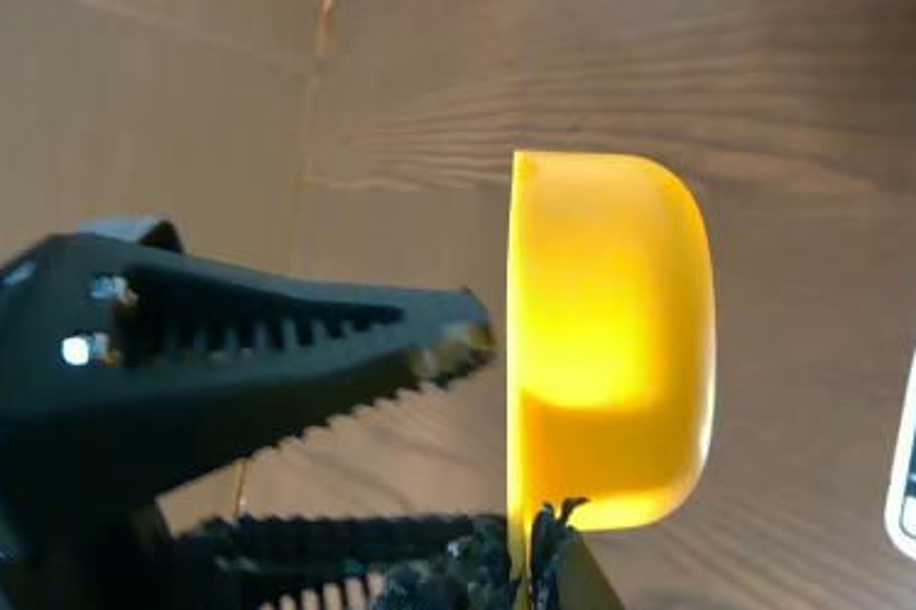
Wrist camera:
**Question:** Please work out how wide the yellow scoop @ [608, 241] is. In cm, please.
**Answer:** 2.9

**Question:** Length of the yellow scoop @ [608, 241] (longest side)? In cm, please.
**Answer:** 5.2

